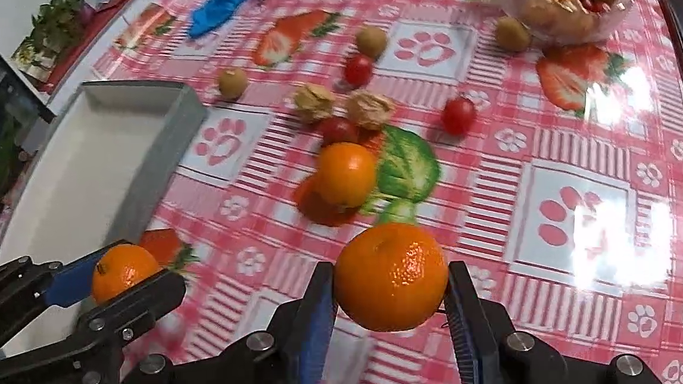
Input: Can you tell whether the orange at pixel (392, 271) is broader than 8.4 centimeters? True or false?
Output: False
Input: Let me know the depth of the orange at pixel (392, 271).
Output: 10.6 centimeters
